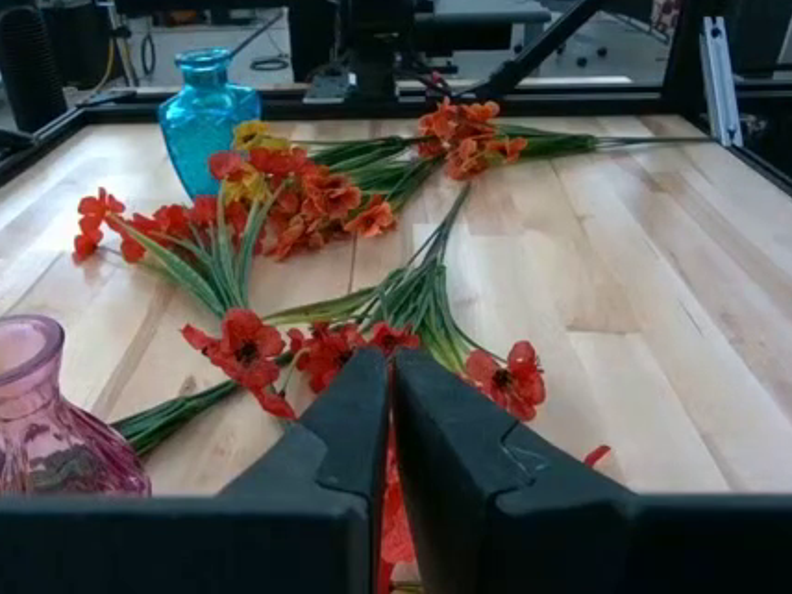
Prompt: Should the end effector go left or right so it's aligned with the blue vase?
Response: left

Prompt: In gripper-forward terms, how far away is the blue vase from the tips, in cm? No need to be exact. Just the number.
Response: 40

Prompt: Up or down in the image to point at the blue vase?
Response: up

